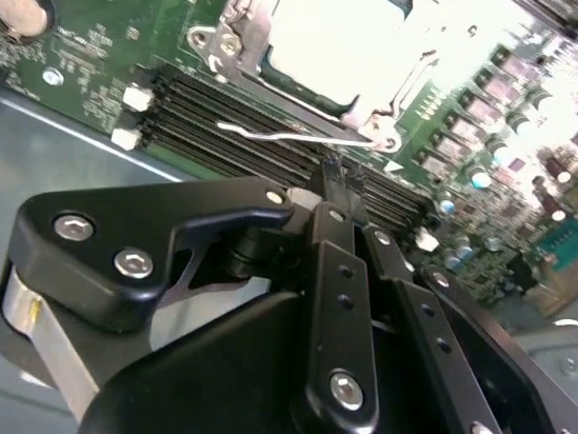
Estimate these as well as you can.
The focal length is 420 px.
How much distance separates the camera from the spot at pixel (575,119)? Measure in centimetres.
Approx. 17.8 cm.
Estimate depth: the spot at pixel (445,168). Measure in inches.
Approx. 7.7 in.
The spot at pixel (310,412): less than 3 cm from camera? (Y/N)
N.
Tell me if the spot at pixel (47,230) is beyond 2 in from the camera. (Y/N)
Y.
